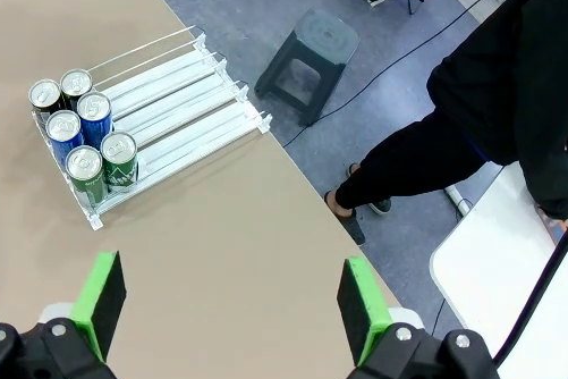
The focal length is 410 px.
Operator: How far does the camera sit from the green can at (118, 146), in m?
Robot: 0.565m
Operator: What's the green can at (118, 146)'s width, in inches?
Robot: 1.8in
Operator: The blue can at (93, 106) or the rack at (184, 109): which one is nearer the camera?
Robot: The blue can
